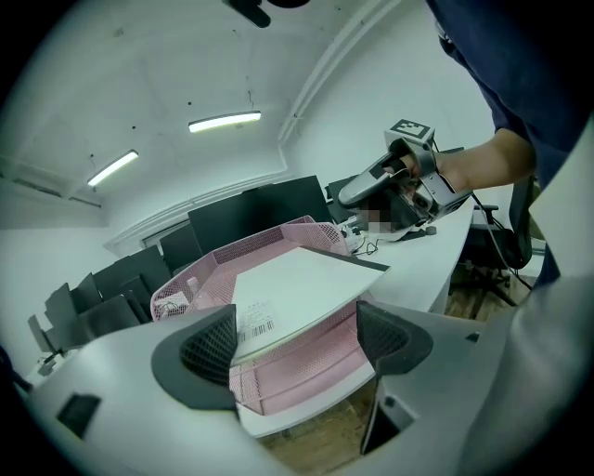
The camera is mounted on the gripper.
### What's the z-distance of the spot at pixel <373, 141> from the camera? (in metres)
1.57 meters.

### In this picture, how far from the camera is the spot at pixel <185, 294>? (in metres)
0.17 meters.

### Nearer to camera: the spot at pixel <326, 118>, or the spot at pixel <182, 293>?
The spot at pixel <182, 293>.

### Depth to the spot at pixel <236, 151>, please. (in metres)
2.73 meters.

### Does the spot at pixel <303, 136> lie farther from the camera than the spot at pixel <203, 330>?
Yes.

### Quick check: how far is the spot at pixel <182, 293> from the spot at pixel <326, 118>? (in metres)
2.92 meters.

